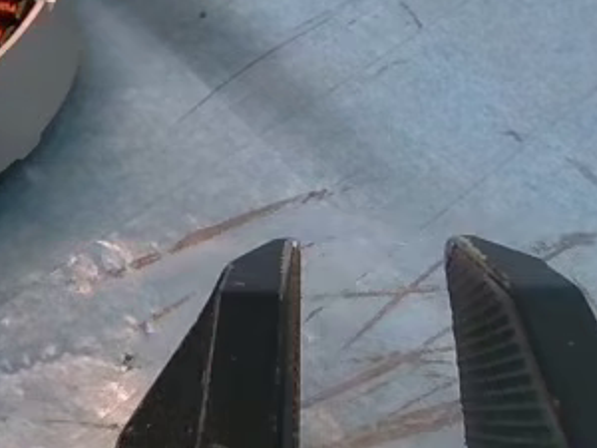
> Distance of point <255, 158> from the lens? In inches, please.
6.2
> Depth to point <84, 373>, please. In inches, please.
5.2
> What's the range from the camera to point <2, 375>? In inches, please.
5.2
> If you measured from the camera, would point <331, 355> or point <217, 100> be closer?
point <331, 355>
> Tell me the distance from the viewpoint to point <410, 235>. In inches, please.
5.9
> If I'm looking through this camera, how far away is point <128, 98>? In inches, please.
6.4
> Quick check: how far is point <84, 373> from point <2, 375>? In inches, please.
0.5
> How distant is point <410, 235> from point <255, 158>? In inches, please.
1.3
